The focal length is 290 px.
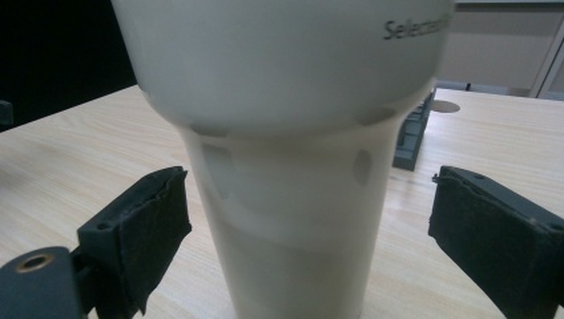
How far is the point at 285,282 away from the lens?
0.383ft

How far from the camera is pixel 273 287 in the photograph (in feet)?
0.394

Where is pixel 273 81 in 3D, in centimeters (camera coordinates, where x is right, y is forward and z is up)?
(-0.2, 6.4, 1.7)

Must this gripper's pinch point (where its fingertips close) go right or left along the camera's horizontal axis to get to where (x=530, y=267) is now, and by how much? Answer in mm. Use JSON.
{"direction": "right", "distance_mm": 45}

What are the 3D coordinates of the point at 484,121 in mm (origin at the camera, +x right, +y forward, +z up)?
(279, 394, 52)

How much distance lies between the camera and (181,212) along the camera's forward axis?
0.091 m

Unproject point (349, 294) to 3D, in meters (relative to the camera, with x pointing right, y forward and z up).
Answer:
(0.032, 0.135, -0.063)

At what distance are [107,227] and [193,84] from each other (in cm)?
3.8

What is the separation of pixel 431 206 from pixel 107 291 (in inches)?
10.59

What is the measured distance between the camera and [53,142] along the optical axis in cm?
40.1

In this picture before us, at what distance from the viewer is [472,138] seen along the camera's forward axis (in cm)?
35.9

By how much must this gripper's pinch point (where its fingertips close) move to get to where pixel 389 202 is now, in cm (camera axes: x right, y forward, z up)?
(9.3, 16.1, -3.5)

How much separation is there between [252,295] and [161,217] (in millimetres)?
72

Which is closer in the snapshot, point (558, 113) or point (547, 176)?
point (547, 176)

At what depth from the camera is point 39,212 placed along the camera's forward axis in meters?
0.282

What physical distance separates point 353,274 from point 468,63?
5.453ft

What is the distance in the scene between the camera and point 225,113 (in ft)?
0.231

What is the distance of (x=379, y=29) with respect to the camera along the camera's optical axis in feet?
0.202

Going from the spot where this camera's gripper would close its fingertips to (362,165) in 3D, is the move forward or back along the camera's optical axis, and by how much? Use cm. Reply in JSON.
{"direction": "back", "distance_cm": 2.3}

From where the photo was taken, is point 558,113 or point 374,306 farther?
point 558,113

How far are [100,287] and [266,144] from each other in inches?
1.99

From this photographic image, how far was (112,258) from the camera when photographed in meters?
0.062

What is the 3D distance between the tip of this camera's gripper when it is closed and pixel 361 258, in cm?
4.6

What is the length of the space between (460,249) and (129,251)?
0.290 ft

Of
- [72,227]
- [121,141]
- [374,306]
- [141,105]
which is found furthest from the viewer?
[141,105]

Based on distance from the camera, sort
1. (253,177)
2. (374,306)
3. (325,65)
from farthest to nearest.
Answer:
(374,306)
(253,177)
(325,65)

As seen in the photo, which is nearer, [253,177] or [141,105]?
[253,177]
